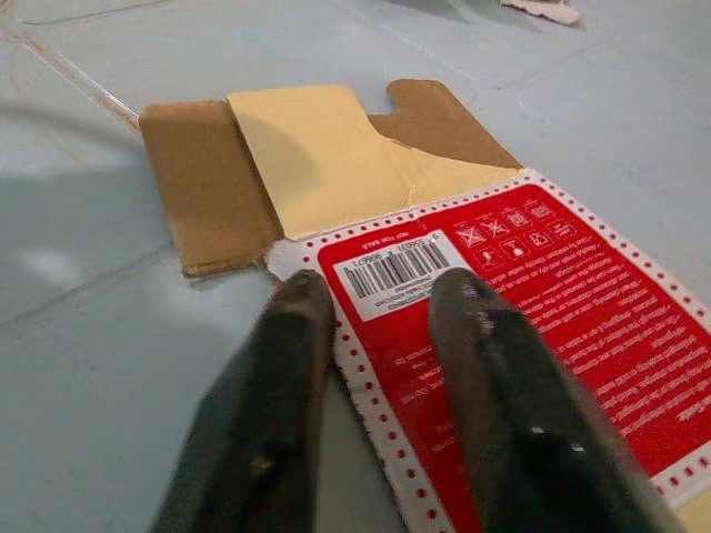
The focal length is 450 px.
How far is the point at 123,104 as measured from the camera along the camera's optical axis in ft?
0.49

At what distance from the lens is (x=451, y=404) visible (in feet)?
0.24

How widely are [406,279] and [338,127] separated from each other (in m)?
0.06

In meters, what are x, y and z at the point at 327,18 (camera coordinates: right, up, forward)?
(-0.011, 0.111, 0.211)

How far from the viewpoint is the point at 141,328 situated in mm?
103

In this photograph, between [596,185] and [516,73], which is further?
[516,73]

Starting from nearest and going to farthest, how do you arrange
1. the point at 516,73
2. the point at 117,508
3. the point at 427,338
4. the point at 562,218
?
the point at 117,508 < the point at 427,338 < the point at 562,218 < the point at 516,73

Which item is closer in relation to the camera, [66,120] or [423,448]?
[423,448]

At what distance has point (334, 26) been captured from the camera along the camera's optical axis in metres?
0.21

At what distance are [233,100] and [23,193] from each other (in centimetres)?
6.6

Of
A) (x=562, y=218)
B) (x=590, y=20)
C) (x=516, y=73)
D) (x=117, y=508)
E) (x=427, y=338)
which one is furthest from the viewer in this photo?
(x=590, y=20)

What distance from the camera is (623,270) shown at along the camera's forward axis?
126mm

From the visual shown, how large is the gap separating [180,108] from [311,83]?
0.05 metres

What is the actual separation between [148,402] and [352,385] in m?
0.04

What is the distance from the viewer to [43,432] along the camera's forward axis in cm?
8.6

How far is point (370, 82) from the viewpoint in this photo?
0.586 ft

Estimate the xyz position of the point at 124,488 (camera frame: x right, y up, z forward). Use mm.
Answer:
(-40, -41, 81)

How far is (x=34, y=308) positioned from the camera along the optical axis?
102 mm

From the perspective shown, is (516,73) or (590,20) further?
(590,20)

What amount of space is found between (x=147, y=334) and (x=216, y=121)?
0.243ft

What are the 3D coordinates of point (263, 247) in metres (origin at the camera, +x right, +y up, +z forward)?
(-0.022, 0.003, 0.117)

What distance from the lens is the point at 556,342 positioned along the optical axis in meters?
0.11

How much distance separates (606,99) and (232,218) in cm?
16.9
